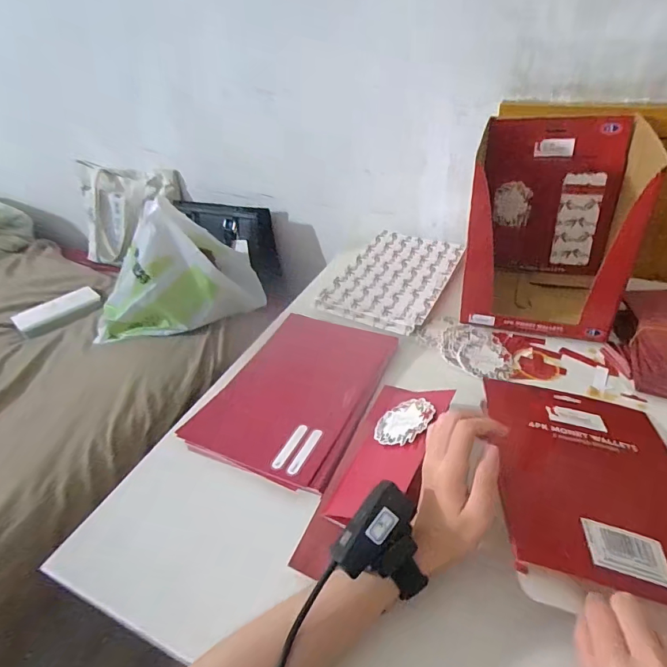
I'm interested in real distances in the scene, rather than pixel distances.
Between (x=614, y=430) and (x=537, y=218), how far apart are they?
38.2 cm

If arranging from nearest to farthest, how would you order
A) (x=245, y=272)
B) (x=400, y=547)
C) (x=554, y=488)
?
(x=400, y=547)
(x=554, y=488)
(x=245, y=272)

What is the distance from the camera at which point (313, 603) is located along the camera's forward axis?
0.313 meters

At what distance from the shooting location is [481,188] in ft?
1.773

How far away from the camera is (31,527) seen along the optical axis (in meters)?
0.599

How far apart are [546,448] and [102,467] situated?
0.612 meters

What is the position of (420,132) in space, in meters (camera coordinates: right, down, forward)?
(0.161, -0.369, 0.800)

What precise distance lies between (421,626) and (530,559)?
0.321ft

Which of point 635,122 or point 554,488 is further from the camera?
point 635,122

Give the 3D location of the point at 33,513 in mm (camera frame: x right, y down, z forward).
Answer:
(-401, 241, 606)

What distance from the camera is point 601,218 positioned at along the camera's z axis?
0.660m

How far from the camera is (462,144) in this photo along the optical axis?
784mm

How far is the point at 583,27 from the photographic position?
23.90 inches

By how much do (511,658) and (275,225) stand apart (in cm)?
89.6

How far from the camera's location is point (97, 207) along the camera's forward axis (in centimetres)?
113.1

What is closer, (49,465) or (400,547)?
(400,547)

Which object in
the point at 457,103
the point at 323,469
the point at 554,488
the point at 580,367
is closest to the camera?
the point at 554,488

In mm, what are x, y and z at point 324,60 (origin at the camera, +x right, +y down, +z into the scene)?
(-15, -505, 813)

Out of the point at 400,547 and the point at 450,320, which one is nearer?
the point at 400,547

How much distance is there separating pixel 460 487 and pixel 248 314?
71.1 centimetres

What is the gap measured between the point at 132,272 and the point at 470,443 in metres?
0.733

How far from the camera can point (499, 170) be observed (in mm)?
687

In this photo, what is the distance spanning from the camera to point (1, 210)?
1.236 meters
